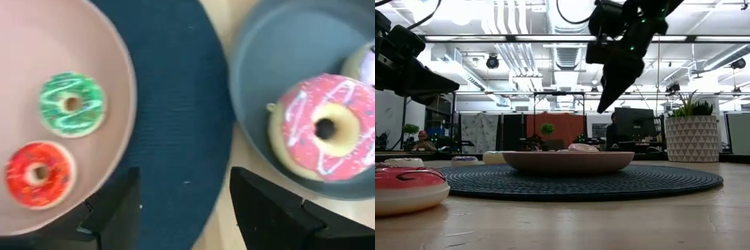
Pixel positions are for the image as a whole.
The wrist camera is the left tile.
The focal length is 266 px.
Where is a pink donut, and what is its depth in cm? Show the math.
Position in the image: (326, 130)
Opposite edges: (316, 77), (343, 179)
Apparent span = sqrt((343 - 316)^2 + (179 - 77)^2) = 106 px
Physical span ≈ 8.0 cm
Distance from the camera = focal length * physical span / apparent span = 266 * 8.0 / 106 = 20.1 cm
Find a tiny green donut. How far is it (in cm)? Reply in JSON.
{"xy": [71, 103], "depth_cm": 20.1}
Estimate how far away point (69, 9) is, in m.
0.21
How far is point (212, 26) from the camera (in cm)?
23.6
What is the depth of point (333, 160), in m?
0.20
